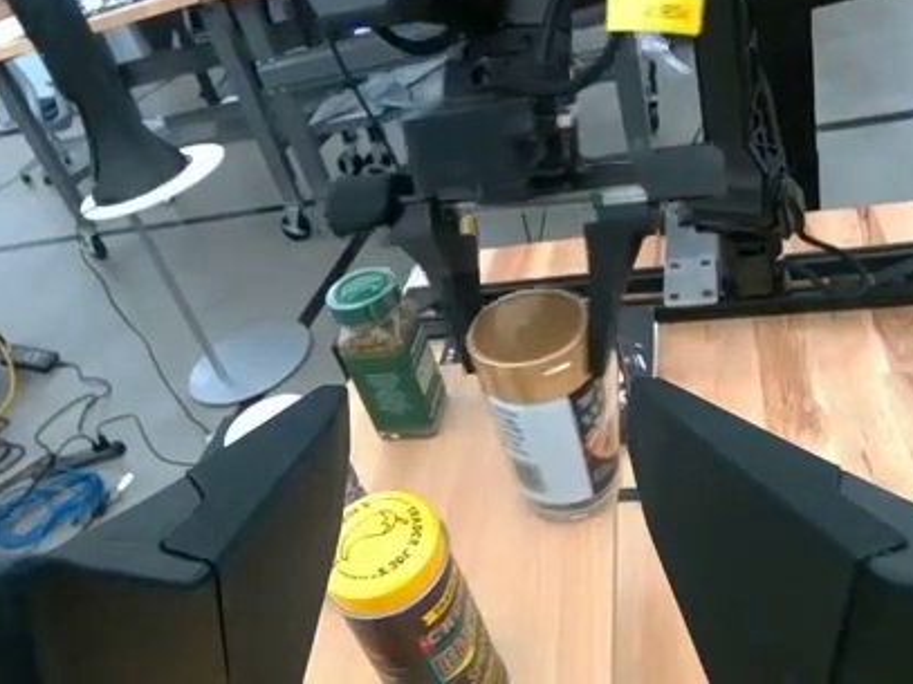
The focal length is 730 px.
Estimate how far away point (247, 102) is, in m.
2.66
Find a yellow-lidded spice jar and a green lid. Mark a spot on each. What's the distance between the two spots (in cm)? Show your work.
Yellow-lidded spice jar: at (398, 593), depth ≈ 25.1 cm
Green lid: at (364, 294), depth ≈ 42.2 cm
Gap across the image ≈ 10.5 cm
Depth gap = 42.2 - 25.1 = 17.1 cm
Straight-line distance = √(gap across the image² + depth gap²) = √(10.5² + 17.1²) = 20.1 cm
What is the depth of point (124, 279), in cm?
307.3
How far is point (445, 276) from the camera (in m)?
0.35
